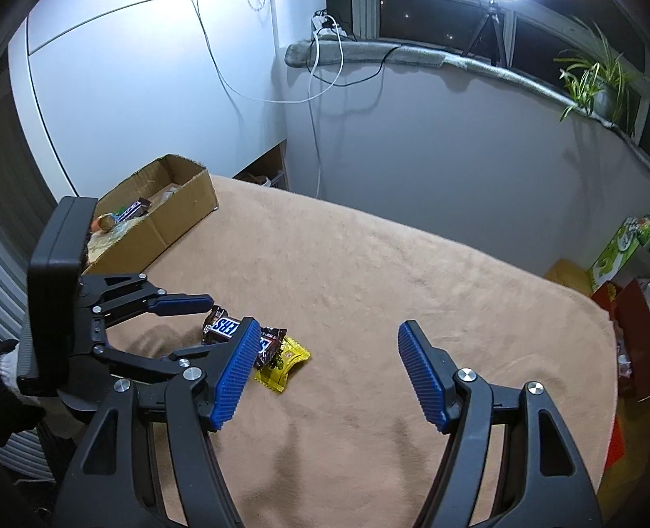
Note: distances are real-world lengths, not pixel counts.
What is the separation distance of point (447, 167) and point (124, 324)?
0.735 meters

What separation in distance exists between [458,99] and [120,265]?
0.704 metres

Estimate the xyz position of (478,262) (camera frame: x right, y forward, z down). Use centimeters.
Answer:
(17.5, 25.7, -0.1)

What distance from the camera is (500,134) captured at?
44.4 cm

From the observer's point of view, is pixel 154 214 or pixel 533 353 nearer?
pixel 533 353

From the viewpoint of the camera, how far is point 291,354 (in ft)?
0.651

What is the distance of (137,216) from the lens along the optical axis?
334 millimetres

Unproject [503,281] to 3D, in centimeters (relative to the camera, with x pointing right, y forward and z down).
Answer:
(19.9, 23.8, 2.0)

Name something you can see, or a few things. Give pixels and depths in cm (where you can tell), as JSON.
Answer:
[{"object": "green carton", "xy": [621, 248]}, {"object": "bar", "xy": [223, 326], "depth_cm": 20.7}, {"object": "open cardboard box", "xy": [179, 207], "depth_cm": 28.3}, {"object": "yellow packet", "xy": [283, 361], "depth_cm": 19.3}]

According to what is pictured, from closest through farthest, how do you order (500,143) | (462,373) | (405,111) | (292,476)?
(462,373), (292,476), (500,143), (405,111)

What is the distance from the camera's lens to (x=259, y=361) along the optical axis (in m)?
0.192

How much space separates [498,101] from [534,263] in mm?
511

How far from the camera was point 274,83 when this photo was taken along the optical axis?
0.611m

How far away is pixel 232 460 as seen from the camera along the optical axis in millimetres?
147

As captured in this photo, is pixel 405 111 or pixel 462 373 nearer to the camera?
pixel 462 373

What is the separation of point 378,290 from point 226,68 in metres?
0.603

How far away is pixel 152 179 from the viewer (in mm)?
364

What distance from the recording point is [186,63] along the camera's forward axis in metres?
0.354
